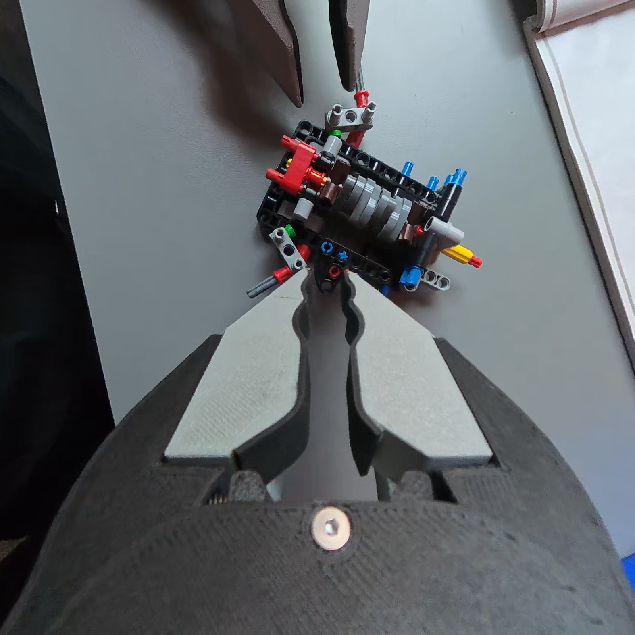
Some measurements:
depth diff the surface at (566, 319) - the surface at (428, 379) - 10.8 centimetres
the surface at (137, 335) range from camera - 17.0 centimetres
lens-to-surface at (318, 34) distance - 16.5 centimetres
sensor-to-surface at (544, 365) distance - 19.0 centimetres
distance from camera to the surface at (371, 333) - 9.7 centimetres
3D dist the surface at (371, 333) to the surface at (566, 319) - 16.2 centimetres
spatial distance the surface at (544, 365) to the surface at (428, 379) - 15.4 centimetres
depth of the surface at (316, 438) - 18.2 centimetres
